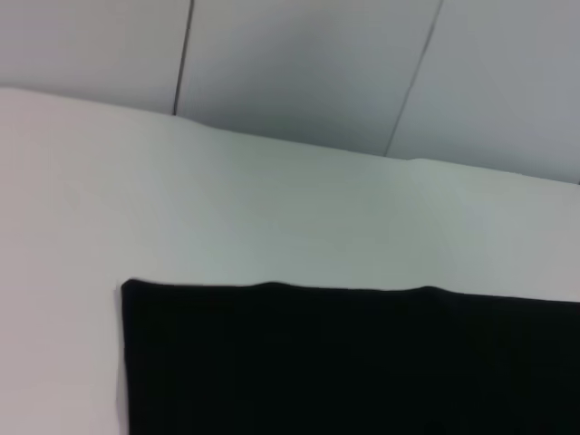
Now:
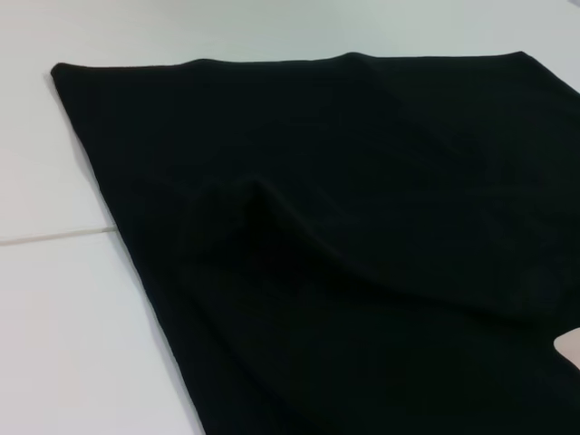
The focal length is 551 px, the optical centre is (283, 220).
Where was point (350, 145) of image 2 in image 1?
[415, 411]
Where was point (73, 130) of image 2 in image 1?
[125, 360]
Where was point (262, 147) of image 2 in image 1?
[315, 404]
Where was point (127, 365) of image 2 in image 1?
out of view
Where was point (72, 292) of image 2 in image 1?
out of view
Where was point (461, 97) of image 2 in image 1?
[548, 356]
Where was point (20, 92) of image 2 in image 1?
[87, 306]
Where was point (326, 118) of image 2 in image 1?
[392, 369]
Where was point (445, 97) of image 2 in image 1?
[529, 354]
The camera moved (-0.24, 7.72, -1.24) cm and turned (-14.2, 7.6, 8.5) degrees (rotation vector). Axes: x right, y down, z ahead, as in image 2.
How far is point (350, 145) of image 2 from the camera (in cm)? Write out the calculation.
In image 1: (415, 411)
Lens distortion: small
Without the rotation = (415, 411) rotated by (14.2, -7.6, -8.5) degrees = (350, 250)
Disparity in y = 250 − 145 = 105 px
Pixels from centre = 250 − 220 = 30 px
Depth = (focal length × move down − pixels from centre × move ahead) / disparity = (551 × 7.72 − 30 × (-1.24)) / 105 = (4253.72 − (-37.2)) / 105 = 4290.92 / 105 = 40.9 cm
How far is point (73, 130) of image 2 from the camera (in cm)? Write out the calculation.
In image 1: (125, 360)
Lens distortion: small
Without the rotation = (125, 360) rotated by (14.2, -7.6, -8.5) degrees = (63, 251)
Disparity in y = 251 − 130 = 121 px
Pixels from centre = 251 − 220 = 31 px
Depth = (focal length × move down − pixels from centre × move ahead) / disparity = (551 × 7.72 − 31 × (-1.24)) / 121 = (4253.72 − (-38.44)) / 121 = 4292.16 / 121 = 35.5 cm
